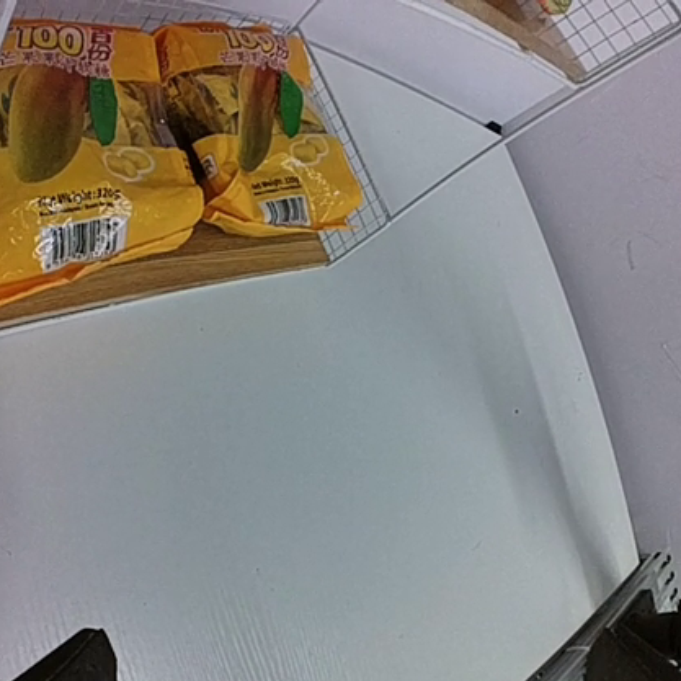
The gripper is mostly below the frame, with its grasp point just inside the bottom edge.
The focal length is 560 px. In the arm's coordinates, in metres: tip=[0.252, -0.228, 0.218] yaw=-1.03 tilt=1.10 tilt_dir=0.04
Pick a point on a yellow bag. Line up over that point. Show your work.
Yellow bag: pixel (276, 180)
Where the gripper would land: (59, 625)
Error right in the picture ≈ 0.062 m
Error up in the picture ≈ 0.276 m
Picture right, in the arm's axes = (cos(yaw), sin(yaw)) = (cos(-1.03), sin(-1.03)) = (0.515, -0.857)
Picture up, in the arm's axes = (-sin(yaw), cos(yaw)) = (0.857, 0.515)
Move = error right × picture right + error up × picture up = 0.062 × (0.515, -0.857) + 0.276 × (0.857, 0.515) = (0.268, 0.089) m
New position = tip + move = (0.252, -0.228) + (0.268, 0.089) = (0.520, -0.139) m
Distance to move = √(0.268² + 0.089²) = 0.282 m
Lined up before moving (within 0.02 m)? 0.282 ≥ 0.02, so no
